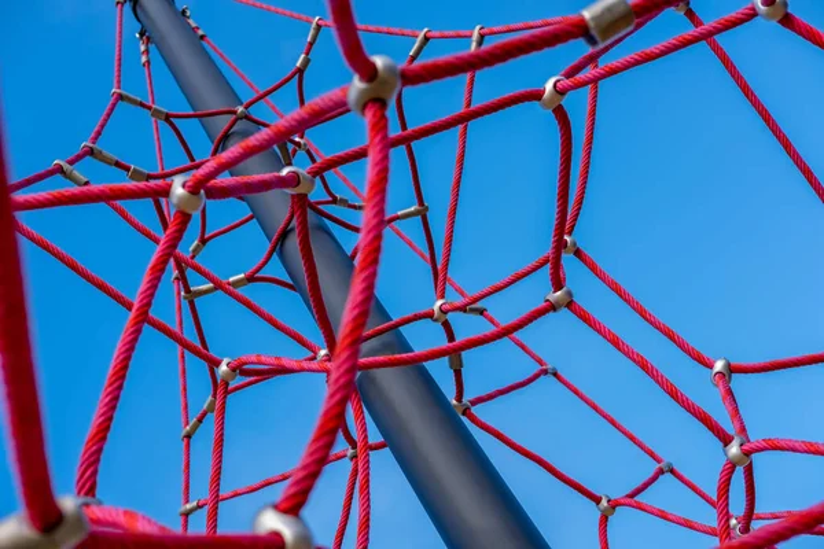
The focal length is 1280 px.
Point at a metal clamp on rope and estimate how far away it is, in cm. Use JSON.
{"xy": [375, 85], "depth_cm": 111.4}
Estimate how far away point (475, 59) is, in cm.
110.9
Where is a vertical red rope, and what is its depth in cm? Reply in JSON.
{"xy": [352, 316], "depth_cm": 95.4}
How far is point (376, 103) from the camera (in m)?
1.12
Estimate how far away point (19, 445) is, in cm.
82.8
